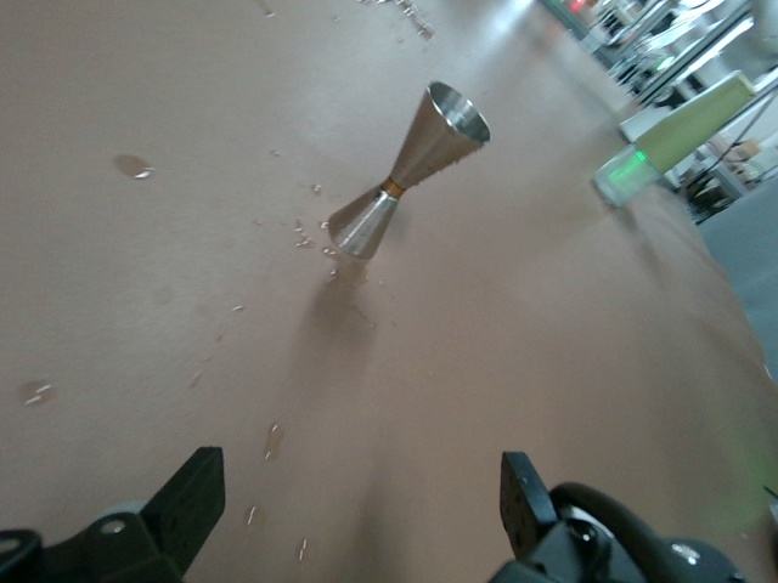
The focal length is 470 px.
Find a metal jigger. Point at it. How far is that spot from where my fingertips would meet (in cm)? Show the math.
Where the fingertips would meet: pixel (363, 474), depth ≈ 16.4 cm
Metal jigger: pixel (446, 130), depth ≈ 25.6 cm
Ahead = object depth - fingertip depth = 25.6 - 16.4 = 9.2 cm
Right of the fingertips ≈ 4.0 cm
Down from the fingertips ≈ -15.3 cm
Distance = √(ahead² + right² + down²) = √(9.2² + 4.0² + (-15.3)²) = 18.3 cm
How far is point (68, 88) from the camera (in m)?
0.265
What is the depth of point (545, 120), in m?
0.826
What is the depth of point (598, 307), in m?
0.536
